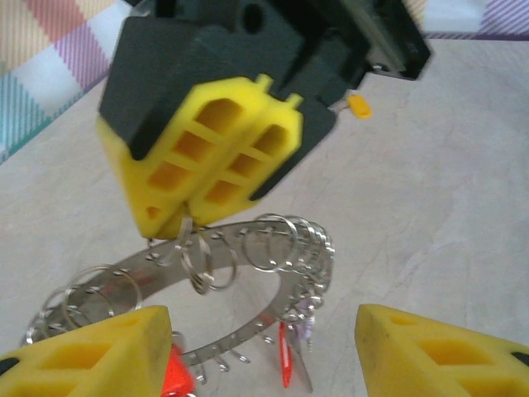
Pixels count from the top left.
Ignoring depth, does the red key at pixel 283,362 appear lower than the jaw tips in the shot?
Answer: Yes.
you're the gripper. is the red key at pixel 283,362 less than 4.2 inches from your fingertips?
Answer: No.
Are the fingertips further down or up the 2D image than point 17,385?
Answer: Up.
